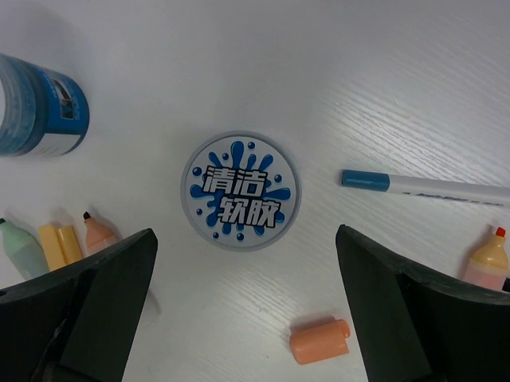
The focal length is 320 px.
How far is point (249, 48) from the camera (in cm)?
22.0
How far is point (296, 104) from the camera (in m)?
0.222
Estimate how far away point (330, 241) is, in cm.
23.2
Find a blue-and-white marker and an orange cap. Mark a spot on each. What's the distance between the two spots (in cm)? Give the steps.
Blue-and-white marker: at (489, 195), depth ≈ 21.6 cm
Orange cap: at (321, 342), depth ≈ 22.4 cm
Gap in the image plane ≈ 15.6 cm
Depth gap = 22.4 - 21.6 = 0.8 cm
Total distance = √(gap in the image plane² + depth gap²) = √(15.6² + 0.8²) = 15.6 cm
